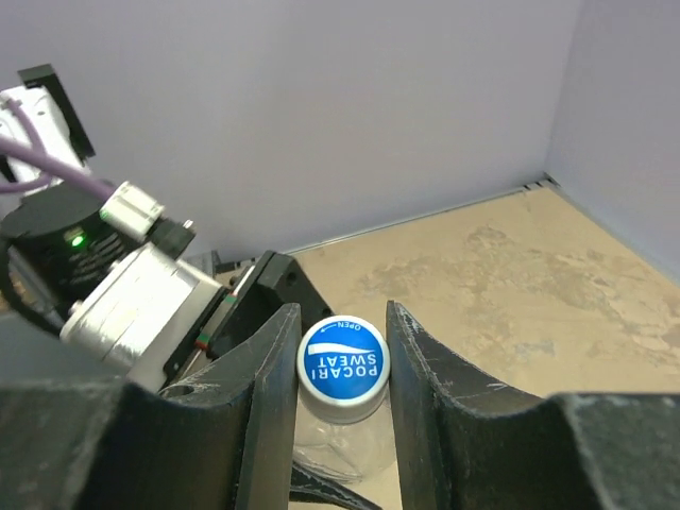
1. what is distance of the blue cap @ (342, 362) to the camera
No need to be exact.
Looks like 5 in.
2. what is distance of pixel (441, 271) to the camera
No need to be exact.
Looks like 28 in.
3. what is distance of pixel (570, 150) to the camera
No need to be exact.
Looks like 33 in.
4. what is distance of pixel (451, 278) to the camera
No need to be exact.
Looks like 28 in.
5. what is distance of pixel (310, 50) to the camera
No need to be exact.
Looks like 26 in.
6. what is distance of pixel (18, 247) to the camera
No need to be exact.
Looks like 7 in.
